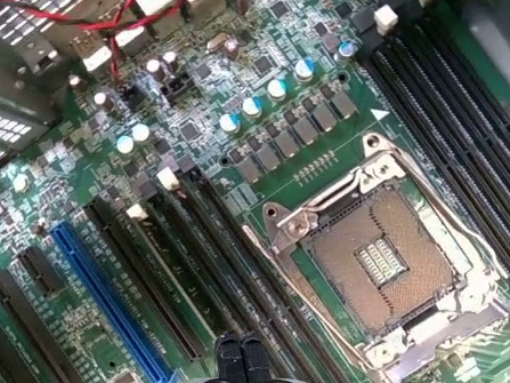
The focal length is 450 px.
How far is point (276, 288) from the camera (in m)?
0.21
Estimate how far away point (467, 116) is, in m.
0.20
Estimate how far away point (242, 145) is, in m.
0.21
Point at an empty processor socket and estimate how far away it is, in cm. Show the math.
Pixel: (385, 261)
Edge pixels: (345, 208), (418, 313)
Span in pixels = sqrt((418 - 345)^2 + (313 - 208)^2) = 128 px
True span ≈ 5.8 cm
Depth = focal length * true span / span in pixels = 450 * 5.8 / 128 = 20.4 cm
